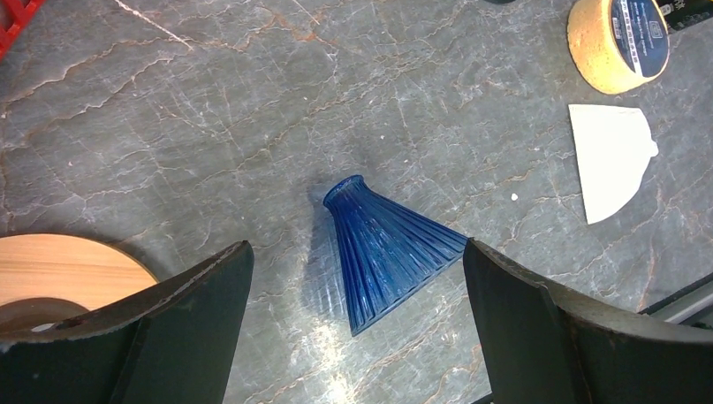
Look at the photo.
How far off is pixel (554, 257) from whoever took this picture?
34.7 cm
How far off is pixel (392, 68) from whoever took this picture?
29.5 cm
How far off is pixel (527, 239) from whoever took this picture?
33.6 cm
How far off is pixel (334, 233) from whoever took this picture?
26.4 cm
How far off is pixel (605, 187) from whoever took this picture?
37.6 cm
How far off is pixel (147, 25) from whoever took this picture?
22.9 cm
